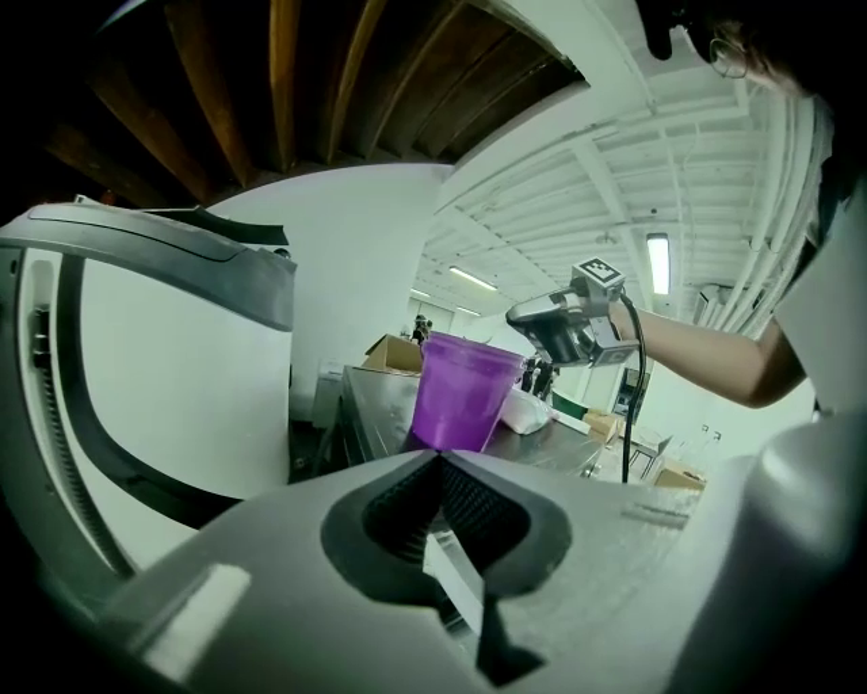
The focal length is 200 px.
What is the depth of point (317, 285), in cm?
124.6
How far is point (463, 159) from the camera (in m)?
1.307
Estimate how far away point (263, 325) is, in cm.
21.3
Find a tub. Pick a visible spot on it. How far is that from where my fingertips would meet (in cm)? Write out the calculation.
Where the fingertips would meet: at (449, 441), depth ≈ 11.0 cm
Tub: at (463, 395), depth ≈ 26.9 cm
Forward = object depth - fingertip depth = 26.9 - 11.0 = 15.9 cm
Right of the fingertips ≈ 3.0 cm
Down from the fingertips ≈ 1.0 cm
Total distance = sqrt(forward^2 + right^2 + down^2) = sqrt(15.9^2 + 3.0^2 + 1.0^2) = 16.2 cm
